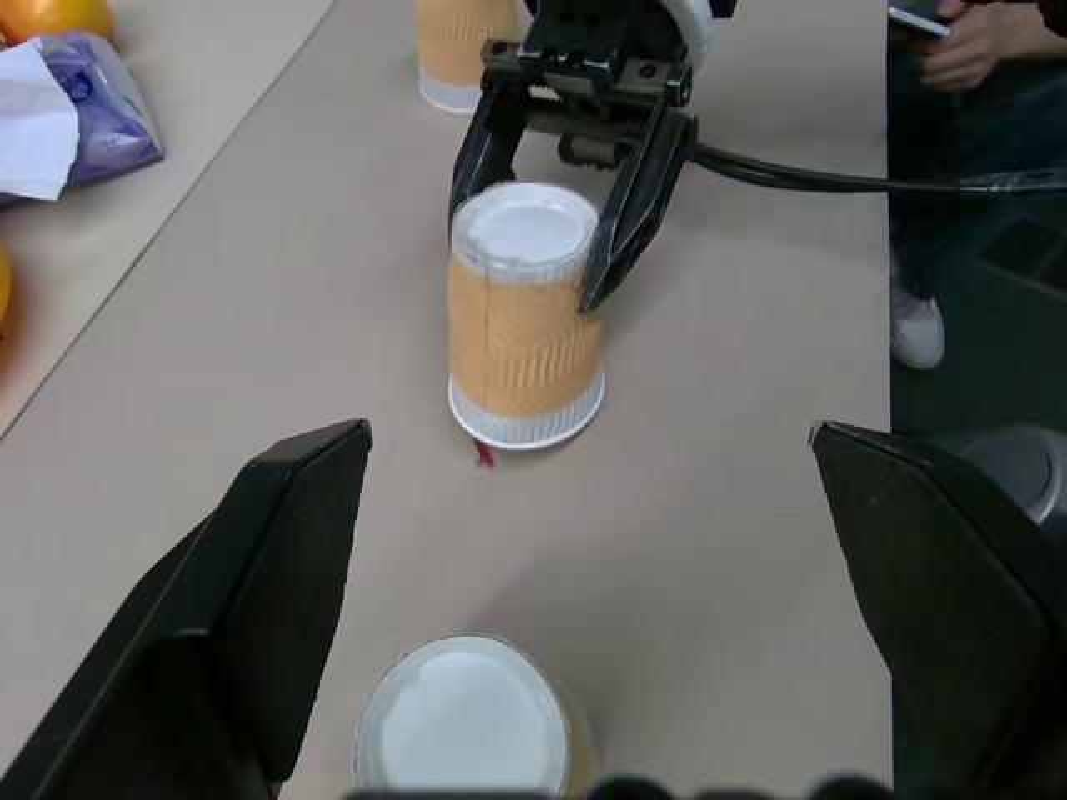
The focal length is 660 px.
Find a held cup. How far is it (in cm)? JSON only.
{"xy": [522, 319], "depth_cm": 23.7}
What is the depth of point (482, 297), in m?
0.236
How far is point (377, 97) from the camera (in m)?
0.426
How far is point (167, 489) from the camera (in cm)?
28.3
